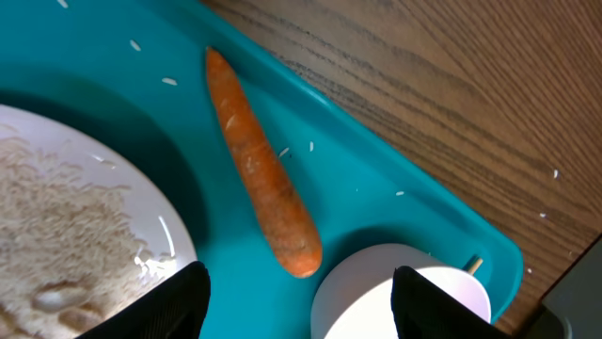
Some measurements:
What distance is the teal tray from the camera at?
5.5 inches.

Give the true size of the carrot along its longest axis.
I'd say 4.6 inches.

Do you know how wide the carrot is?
Close to 0.8 inches.

